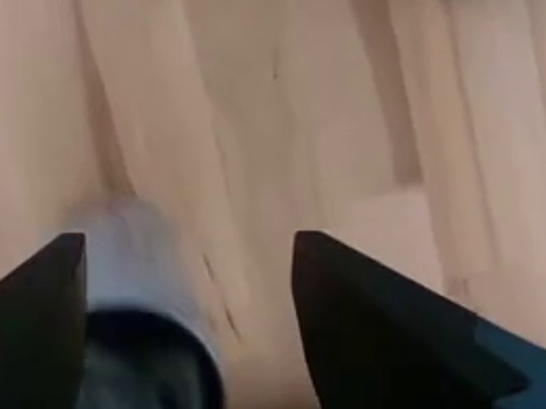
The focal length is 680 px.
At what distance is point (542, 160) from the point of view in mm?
357

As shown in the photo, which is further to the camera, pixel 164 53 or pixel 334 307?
pixel 164 53

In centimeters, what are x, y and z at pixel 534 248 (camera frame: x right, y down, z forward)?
(12.4, 2.0, 36.5)

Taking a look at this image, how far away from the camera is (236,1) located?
0.310 metres

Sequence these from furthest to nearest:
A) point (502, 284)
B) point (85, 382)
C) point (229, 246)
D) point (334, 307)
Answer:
point (502, 284)
point (229, 246)
point (85, 382)
point (334, 307)

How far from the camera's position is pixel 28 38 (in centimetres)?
29.1

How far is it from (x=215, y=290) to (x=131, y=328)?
171 millimetres

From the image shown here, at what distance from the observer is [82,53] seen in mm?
298

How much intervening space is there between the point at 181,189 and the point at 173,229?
0.020 metres

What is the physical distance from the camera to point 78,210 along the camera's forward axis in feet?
1.018

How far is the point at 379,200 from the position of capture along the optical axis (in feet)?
1.125

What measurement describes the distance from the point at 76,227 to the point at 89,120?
50mm

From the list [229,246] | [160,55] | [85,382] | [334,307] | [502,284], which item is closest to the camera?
[334,307]

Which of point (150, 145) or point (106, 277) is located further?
point (150, 145)

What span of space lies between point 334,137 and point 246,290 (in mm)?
84

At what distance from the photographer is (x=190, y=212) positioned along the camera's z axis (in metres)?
0.323

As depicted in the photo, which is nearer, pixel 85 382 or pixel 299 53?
pixel 85 382

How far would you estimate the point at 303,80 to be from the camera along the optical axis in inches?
12.75

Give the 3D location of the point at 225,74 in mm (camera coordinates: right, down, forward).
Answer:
(-22, -60, 315)

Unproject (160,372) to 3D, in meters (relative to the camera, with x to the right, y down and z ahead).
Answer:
(-0.028, 0.041, 0.167)

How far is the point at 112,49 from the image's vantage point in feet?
0.987

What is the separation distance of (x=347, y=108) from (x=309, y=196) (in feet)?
0.149

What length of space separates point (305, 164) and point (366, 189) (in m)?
0.032
